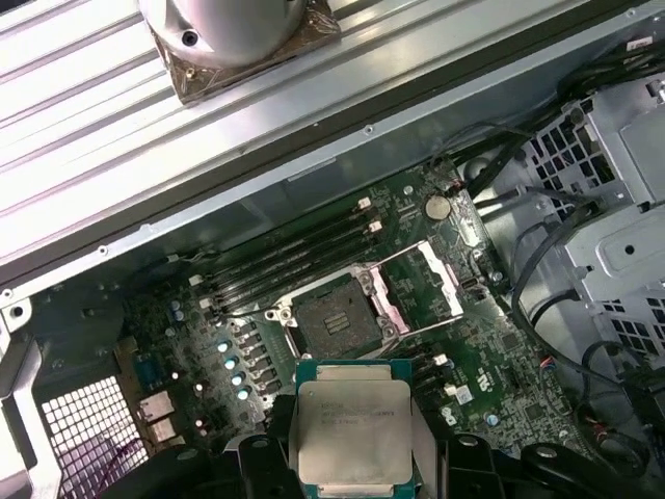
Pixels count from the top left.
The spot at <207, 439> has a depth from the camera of 326 millimetres.
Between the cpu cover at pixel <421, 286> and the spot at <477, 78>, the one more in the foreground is the spot at <477, 78>.
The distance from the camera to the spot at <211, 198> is 194 millimetres.
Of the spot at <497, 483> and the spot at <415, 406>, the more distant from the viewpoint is the spot at <415, 406>.
